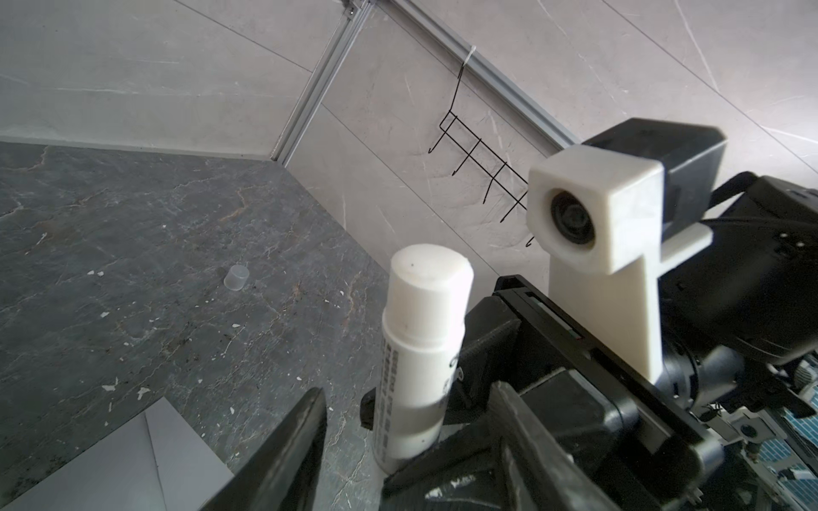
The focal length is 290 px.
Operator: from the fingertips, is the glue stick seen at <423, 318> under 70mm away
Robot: Yes.
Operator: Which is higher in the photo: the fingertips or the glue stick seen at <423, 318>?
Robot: The glue stick seen at <423, 318>.
